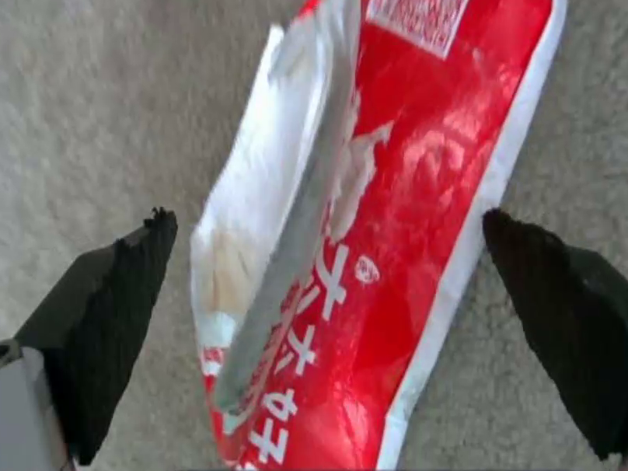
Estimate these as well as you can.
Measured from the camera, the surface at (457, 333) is 16cm away.
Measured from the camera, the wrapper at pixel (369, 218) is 13cm away.
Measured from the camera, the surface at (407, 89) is 13cm away.
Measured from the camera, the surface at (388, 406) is 14cm away.
